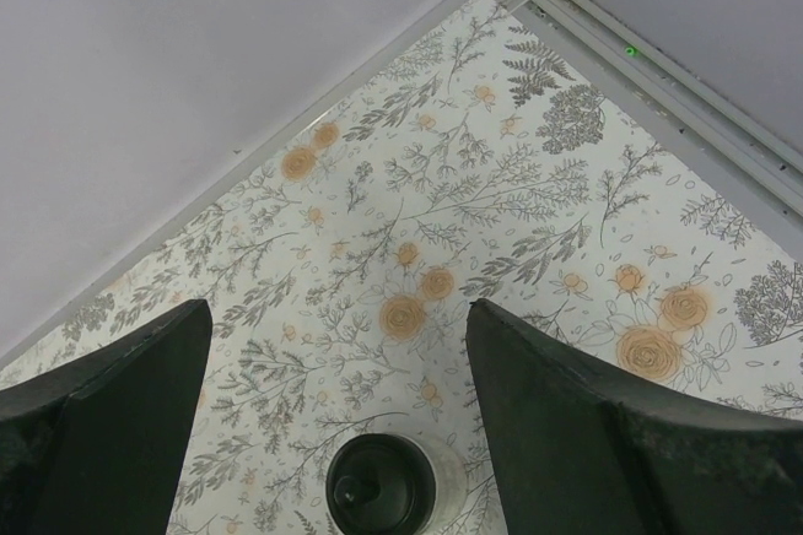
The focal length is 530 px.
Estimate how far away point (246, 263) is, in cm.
53.8
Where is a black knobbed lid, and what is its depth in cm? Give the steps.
Position in the image: (378, 474)
Edges: (327, 484), (435, 484)
Apparent span = 435 - 327 = 108 px
Real span ≈ 6.3 cm
Distance from the camera = focal length × real span / apparent span = 530 × 6.3 / 108 = 30.9 cm
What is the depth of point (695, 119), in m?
0.419
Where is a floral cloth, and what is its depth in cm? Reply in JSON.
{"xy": [477, 184], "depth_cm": 46.1}
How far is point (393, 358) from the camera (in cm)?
44.0
